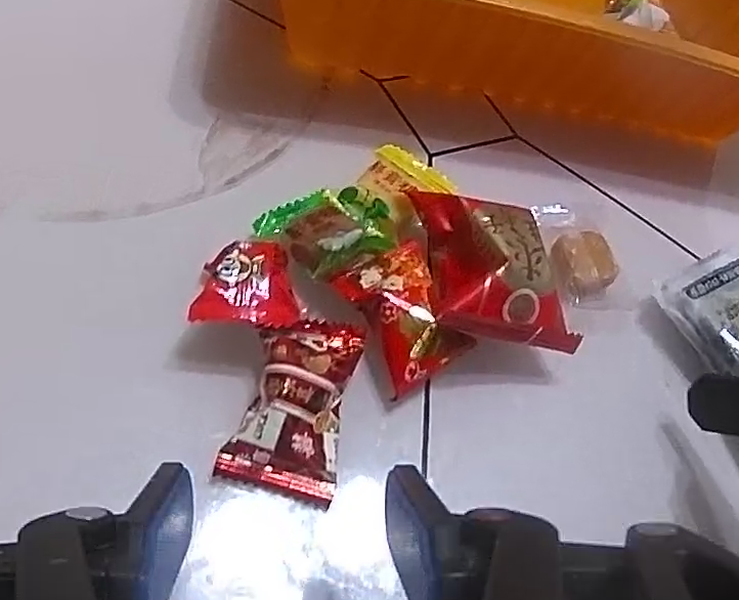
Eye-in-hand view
Question: Depth estimate for the spot at pixel [10, 414], please. Report lengths in mm.
Answer: 208

Question: Report the depth value at the spot at pixel [618, 292]. Report lengths in mm.
Answer: 287

Question: Tell me if the spot at pixel [18, 423] is beyond 100 millimeters from the camera.
Answer: Yes.

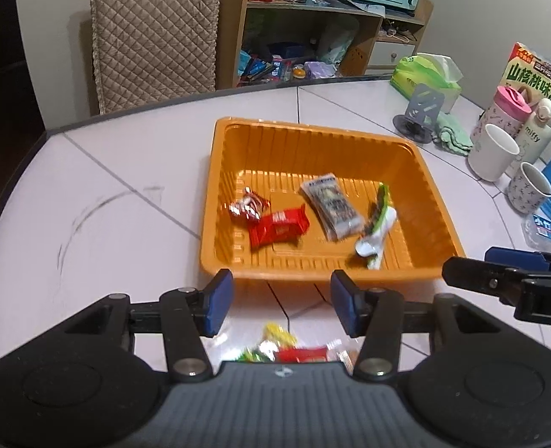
Question: Depth estimate for the spot at pixel [449, 32], please. Report lengths in mm.
Answer: 1041

Question: Report the depth value at the spot at pixel [481, 45]. Report lengths in mm.
Answer: 947

Question: Tell me if the spot at pixel [343, 138] is beyond 500 millimeters from the camera.
Answer: No.

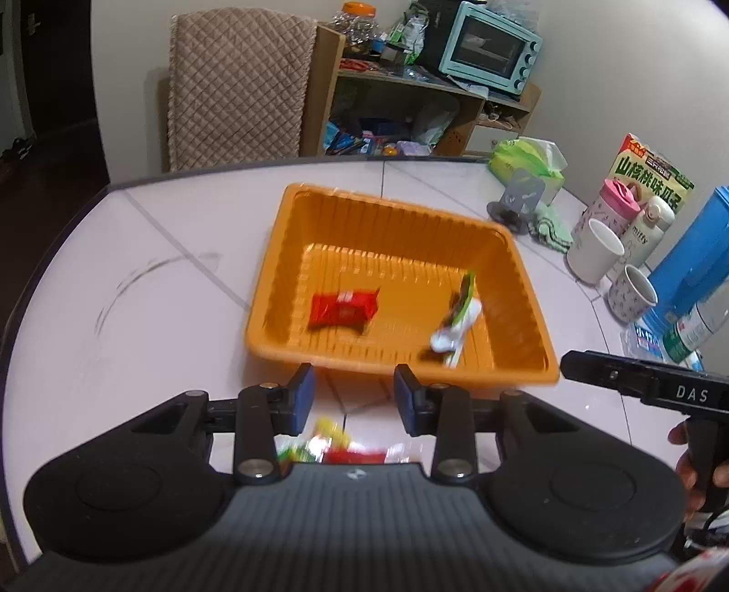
Question: Depth estimate for the spot at pixel [179, 249], please. Report lengths in mm.
Answer: 353

Question: Report the depth value at the spot at pixel [494, 191]. Report lengths in mm.
Answer: 616

Question: Tell me if the spot at pixel [84, 415] is beyond 500 millimeters from the camera.
Answer: No.

